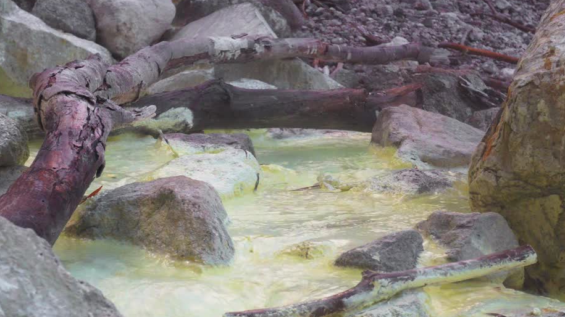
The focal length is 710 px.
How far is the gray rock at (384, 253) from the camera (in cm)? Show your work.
Edge pixels: (334, 261), (423, 246)
True size ~ 35.0 cm
Size in pixels = sqrt((423 - 334)**2 + (261 - 246)**2) = 90 px
Distance = focal length * true size / size in pixels = 710 * 35.0 / 90 = 276.1 cm
